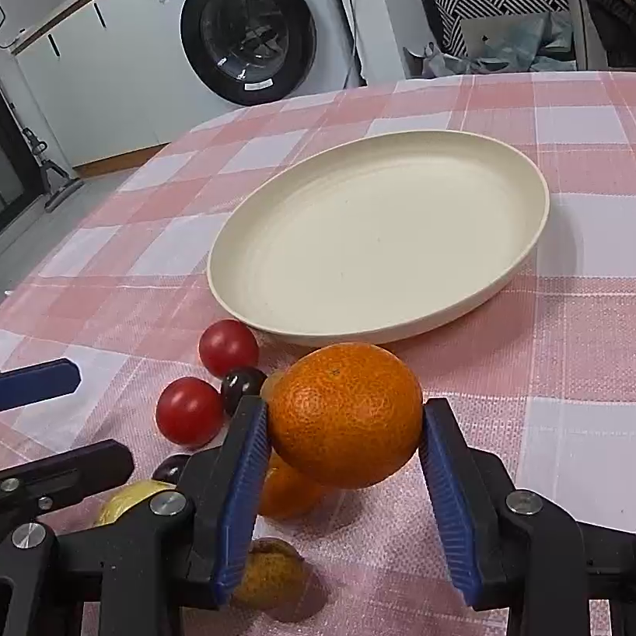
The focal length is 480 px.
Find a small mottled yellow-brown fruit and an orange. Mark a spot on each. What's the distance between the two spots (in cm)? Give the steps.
Small mottled yellow-brown fruit: at (275, 574), depth ≈ 13.8 cm
Orange: at (344, 410), depth ≈ 11.1 cm
Difference across the image ≈ 7.0 cm
Depth difference = 13.8 − 11.1 = 2.7 cm
Straight-line distance = √(difference across the image² + depth difference²) = √(7.0² + 2.7²) = 7.5 cm
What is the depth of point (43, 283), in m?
0.417
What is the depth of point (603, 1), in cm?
74.6
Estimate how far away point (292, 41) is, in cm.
144.0
